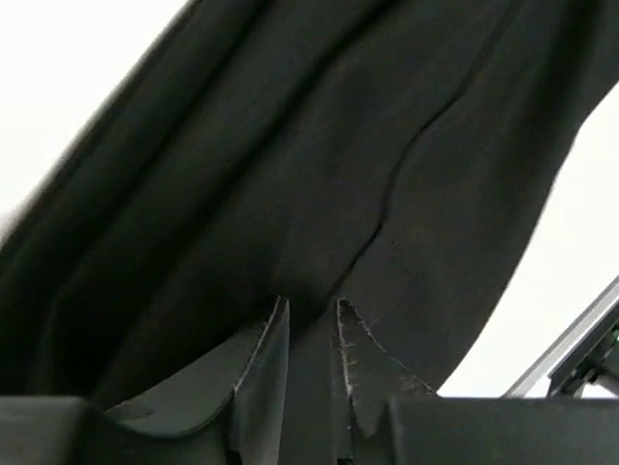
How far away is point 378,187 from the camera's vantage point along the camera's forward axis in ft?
0.532

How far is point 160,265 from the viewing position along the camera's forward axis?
0.404ft

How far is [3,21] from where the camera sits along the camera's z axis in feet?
0.299

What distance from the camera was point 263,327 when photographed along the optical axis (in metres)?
0.120

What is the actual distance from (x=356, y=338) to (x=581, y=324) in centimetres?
39.3

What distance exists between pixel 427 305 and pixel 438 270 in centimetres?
1.6

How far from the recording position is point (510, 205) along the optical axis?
211 mm

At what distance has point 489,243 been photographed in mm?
213

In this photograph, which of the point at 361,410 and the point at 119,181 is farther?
the point at 119,181

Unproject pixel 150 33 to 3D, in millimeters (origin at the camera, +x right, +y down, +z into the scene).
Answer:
(-30, -37, 106)

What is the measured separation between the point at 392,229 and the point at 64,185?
3.84 inches

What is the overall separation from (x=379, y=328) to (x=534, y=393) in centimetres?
29.1

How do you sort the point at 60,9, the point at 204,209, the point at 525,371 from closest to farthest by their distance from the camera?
the point at 60,9, the point at 204,209, the point at 525,371

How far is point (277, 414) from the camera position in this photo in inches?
5.45

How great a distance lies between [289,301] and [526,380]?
1.003 ft

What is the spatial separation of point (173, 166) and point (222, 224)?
1.8 cm

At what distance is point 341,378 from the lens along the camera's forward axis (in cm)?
9.3

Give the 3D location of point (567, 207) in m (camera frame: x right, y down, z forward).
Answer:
(0.141, -0.014, 0.297)

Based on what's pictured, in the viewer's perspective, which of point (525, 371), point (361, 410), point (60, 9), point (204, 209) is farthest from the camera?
point (525, 371)

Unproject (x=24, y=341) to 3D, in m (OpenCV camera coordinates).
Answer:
(-0.057, 0.022, 0.111)

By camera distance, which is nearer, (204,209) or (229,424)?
(229,424)

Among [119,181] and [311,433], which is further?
[311,433]

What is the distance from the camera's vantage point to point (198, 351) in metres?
0.138
